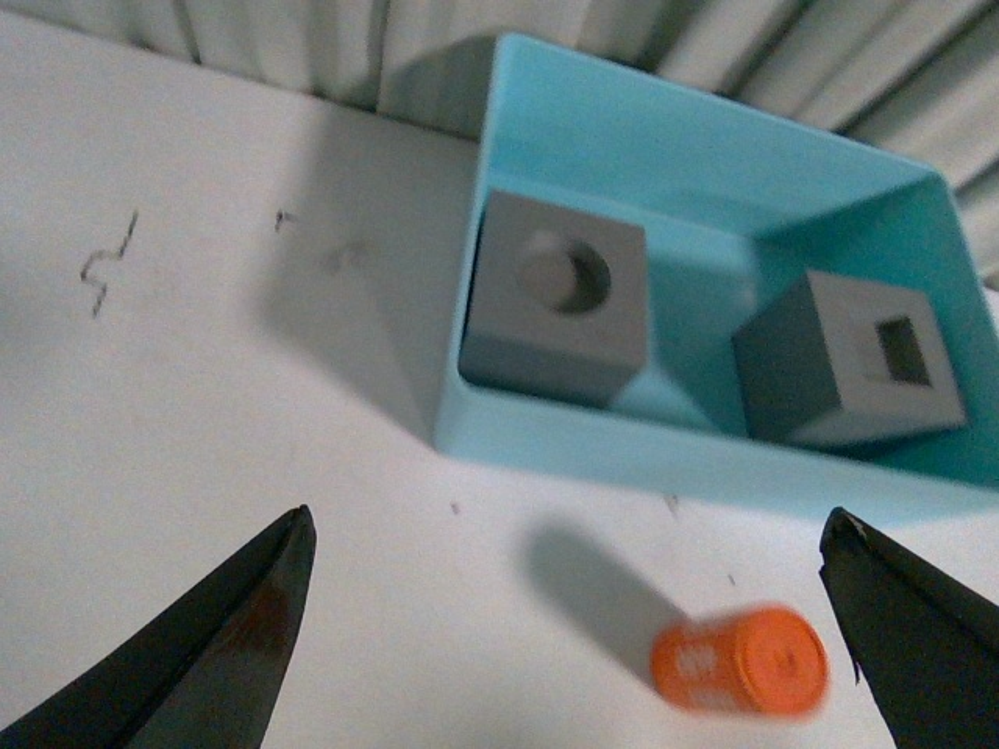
If the square cube located at (556, 323) and the smooth orange plastic cylinder located at (746, 662) were accidentally swapped, on which side of the smooth orange plastic cylinder located at (746, 662) would the square cube located at (556, 323) then be, left or right?
Right.
Suppose the smooth orange plastic cylinder located at (746, 662) gets nudged to the left in the picture; would it end up more centred?
Yes.
Scanning the photo bottom row first and moving up, which gets encountered later, the smooth orange plastic cylinder located at (746, 662) or the square cube located at (556, 323)?
The square cube.
With image rows numbered from the top starting at zero, is the row number of the square cube located at (556, 323) smaller than that of the smooth orange plastic cylinder located at (746, 662)?
Yes.
